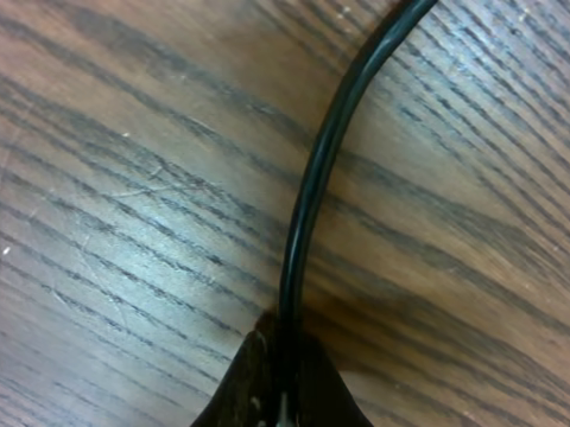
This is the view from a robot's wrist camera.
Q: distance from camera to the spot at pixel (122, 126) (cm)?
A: ~8.5 centimeters
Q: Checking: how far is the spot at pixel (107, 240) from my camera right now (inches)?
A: ~3.7 inches
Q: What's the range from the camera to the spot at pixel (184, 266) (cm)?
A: ~9.4 centimeters
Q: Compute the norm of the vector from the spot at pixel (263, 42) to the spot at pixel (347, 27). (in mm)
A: ~17 millimeters
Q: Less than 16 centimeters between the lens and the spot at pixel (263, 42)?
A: Yes
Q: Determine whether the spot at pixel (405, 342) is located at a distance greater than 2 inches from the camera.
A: Yes
